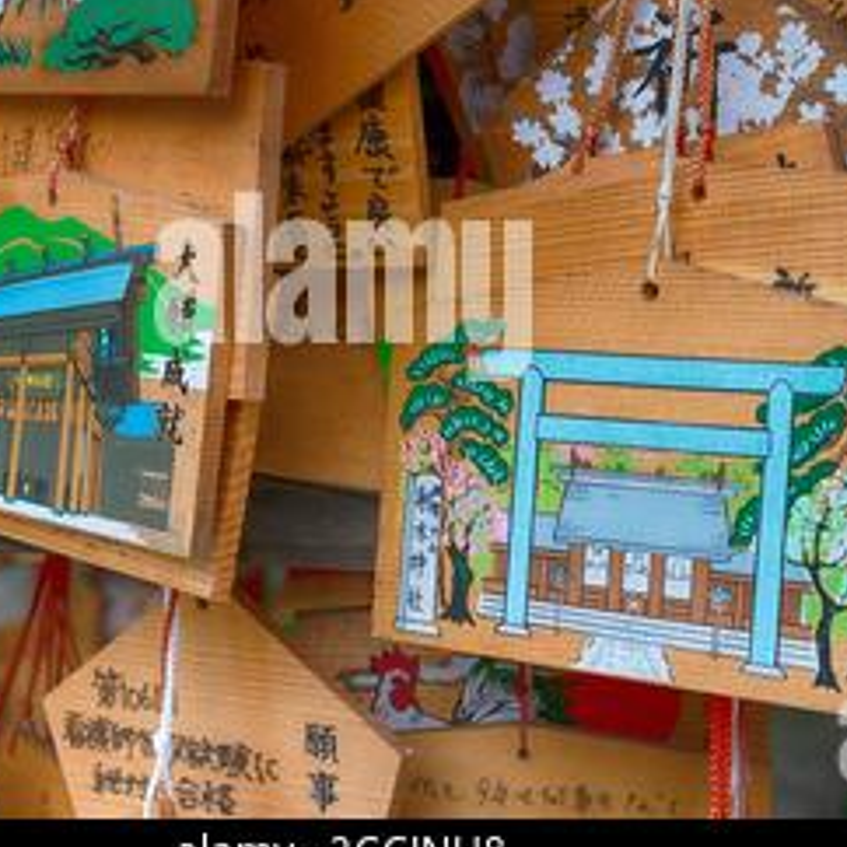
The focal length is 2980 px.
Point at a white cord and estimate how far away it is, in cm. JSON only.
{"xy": [166, 715], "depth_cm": 82.4}
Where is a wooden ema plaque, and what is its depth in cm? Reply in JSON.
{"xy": [677, 491], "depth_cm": 70.3}
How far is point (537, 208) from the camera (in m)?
0.727
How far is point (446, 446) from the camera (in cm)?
73.9
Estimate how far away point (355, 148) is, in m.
0.772
